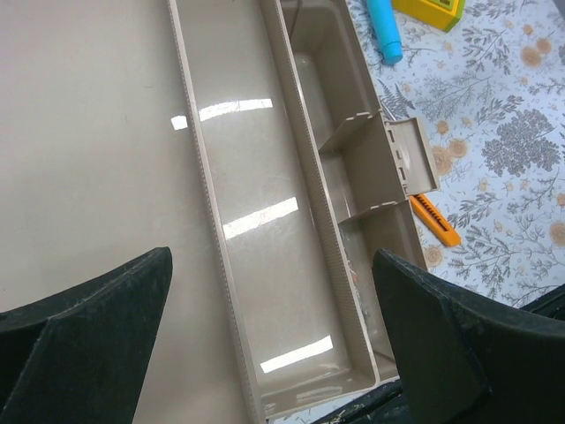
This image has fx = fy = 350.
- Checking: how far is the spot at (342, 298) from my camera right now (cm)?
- 27.0 cm
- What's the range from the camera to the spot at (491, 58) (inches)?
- 22.2 in
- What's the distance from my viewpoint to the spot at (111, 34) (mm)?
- 221 mm
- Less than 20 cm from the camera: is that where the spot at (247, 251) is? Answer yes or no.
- no
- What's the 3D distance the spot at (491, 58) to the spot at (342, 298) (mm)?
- 532 mm
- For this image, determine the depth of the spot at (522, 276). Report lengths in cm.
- 49.0 cm
